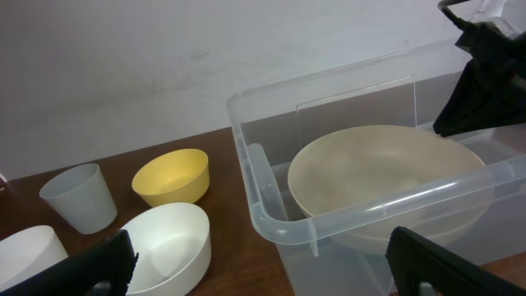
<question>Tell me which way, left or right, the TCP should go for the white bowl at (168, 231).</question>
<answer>Left, no doubt.</answer>
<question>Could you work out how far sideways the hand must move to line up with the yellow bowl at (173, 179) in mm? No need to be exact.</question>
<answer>Around 153 millimetres to the left.</answer>
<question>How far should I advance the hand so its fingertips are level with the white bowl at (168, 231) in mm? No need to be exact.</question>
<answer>About 187 millimetres along the axis.</answer>
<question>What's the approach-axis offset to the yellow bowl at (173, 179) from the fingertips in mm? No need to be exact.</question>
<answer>About 307 millimetres.</answer>
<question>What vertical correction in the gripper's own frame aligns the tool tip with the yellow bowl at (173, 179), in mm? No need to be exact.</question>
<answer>The gripper should go 171 millimetres down.</answer>
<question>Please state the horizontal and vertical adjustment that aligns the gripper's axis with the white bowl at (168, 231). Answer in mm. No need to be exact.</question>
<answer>Move the gripper 121 millimetres to the left and 172 millimetres down.</answer>
